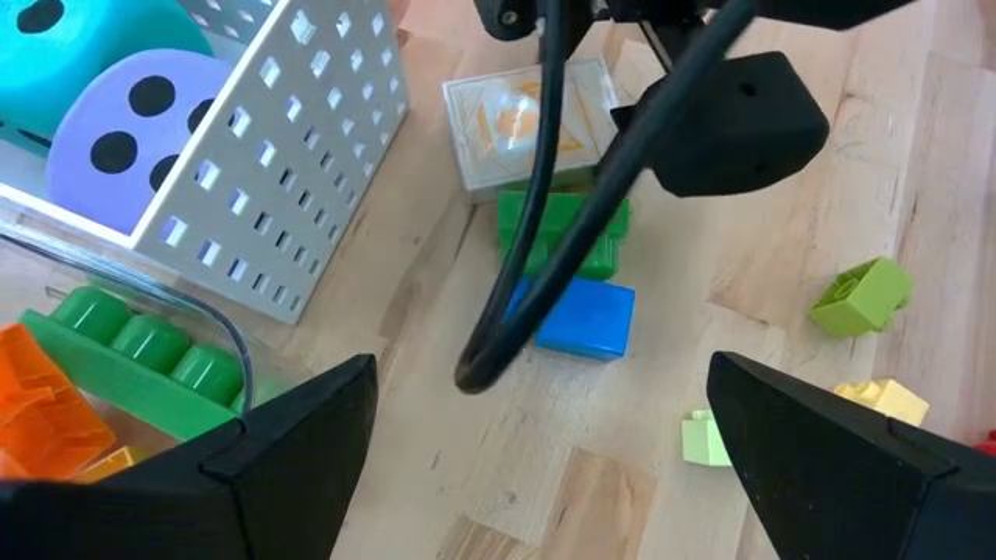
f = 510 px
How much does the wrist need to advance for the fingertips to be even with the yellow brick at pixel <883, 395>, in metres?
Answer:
roughly 0.096m
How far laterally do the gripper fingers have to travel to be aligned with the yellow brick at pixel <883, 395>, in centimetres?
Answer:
right 15.9cm
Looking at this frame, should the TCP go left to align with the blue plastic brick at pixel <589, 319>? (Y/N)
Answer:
N
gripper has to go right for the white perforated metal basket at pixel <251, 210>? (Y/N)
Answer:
N
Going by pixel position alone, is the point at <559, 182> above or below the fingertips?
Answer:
above
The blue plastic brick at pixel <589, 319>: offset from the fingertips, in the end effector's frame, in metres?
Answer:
right 0.029m, then down 0.037m, then forward 0.112m
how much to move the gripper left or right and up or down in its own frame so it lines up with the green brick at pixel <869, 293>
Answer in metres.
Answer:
right 0.161m, then down 0.028m
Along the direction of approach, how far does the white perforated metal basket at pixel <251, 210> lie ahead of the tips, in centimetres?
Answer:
roughly 8.3cm
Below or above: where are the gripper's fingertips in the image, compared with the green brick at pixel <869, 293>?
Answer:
below
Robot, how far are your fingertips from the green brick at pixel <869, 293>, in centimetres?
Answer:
roughly 20.4cm
